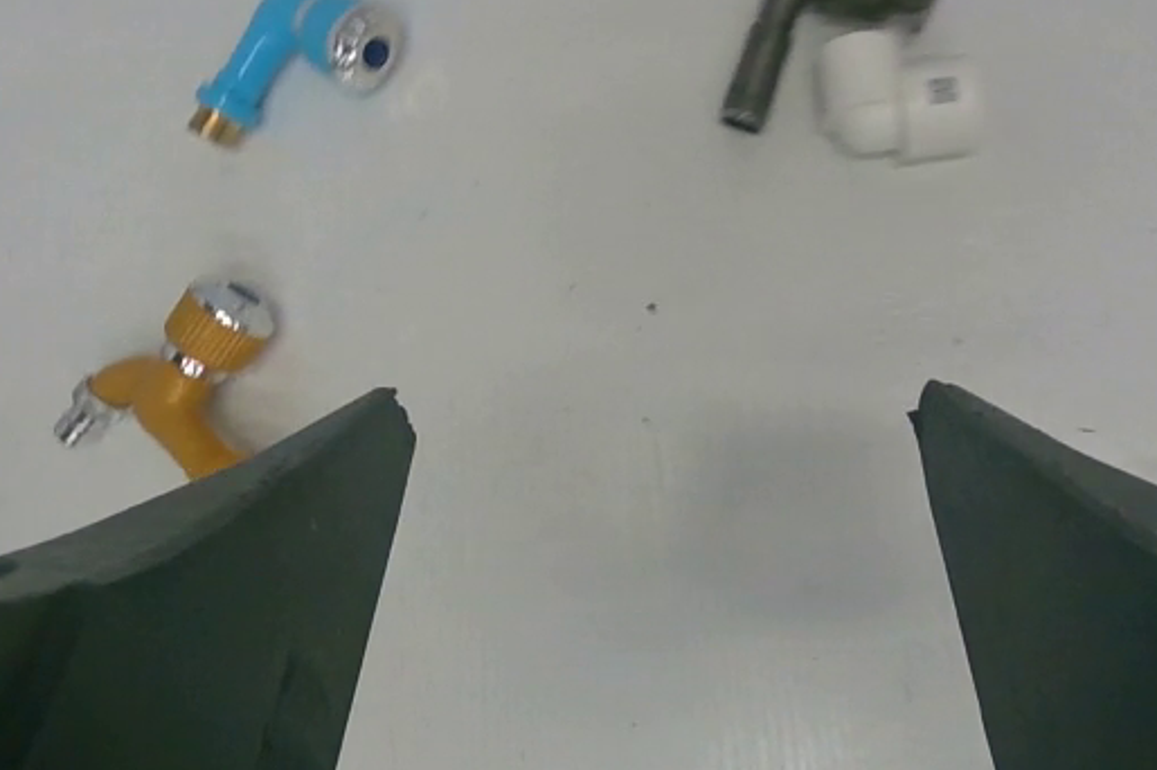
An instruction says 'move ___ from the white elbow fitting located at (917, 109) to reach the silver fitting located at (91, 417)' in the camera's view. Which word would make it wrong, right or left?

right

Listing the white elbow fitting located at (917, 109) and the silver fitting located at (91, 417) by position from left to right, someone accidentally reversed the order. Which ended up first, the silver fitting located at (91, 417) or the white elbow fitting located at (917, 109)?

the white elbow fitting

